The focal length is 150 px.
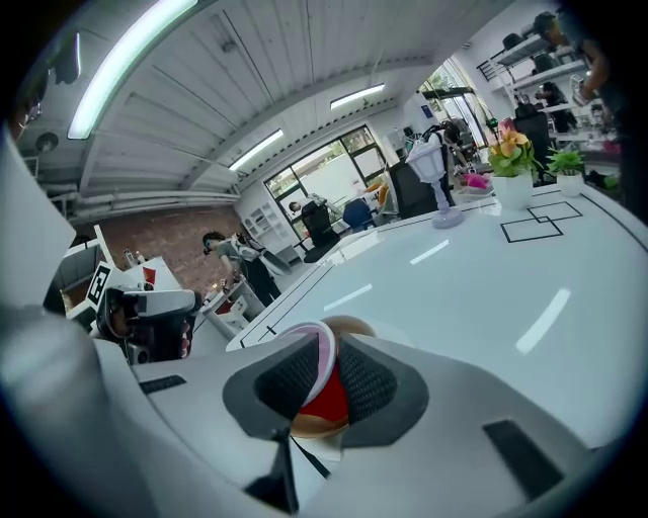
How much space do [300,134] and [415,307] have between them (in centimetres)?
434.7

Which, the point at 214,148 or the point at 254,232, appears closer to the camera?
the point at 214,148

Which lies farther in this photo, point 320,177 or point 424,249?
point 320,177

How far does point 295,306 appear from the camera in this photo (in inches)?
14.12

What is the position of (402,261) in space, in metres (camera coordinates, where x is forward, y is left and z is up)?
(0.280, -0.153, -0.004)

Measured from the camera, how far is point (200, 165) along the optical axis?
2.043m

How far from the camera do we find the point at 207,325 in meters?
1.418

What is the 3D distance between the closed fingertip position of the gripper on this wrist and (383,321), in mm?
123

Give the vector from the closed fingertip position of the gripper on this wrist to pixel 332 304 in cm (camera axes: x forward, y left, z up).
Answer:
(18.1, -2.3, -3.3)

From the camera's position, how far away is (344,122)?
3233mm

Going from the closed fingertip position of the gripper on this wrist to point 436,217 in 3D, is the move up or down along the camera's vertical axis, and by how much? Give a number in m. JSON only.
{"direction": "up", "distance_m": 0.151}

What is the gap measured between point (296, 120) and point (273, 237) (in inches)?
113.32

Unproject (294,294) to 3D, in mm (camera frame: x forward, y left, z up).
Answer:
(423, 85, -101)

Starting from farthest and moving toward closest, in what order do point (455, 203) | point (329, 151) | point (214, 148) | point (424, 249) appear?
point (329, 151)
point (214, 148)
point (455, 203)
point (424, 249)

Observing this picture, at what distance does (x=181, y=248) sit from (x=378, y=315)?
3.060 metres

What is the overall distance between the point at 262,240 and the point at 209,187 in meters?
1.920

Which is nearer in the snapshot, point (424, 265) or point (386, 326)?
point (386, 326)

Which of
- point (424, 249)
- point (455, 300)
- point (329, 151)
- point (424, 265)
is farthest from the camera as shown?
point (329, 151)

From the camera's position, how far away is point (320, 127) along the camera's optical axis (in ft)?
10.618

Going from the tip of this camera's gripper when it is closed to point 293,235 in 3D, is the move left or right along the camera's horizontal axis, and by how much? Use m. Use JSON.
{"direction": "left", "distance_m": 0.844}

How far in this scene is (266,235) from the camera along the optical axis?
13.320 ft

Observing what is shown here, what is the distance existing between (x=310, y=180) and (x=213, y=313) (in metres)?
3.732

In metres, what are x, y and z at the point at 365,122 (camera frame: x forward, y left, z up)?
(3.326, -1.129, 3.791)

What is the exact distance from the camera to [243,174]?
11.305 ft

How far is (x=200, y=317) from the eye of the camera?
4.627ft

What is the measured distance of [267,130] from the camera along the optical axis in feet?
7.643

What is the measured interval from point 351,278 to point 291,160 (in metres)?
4.376
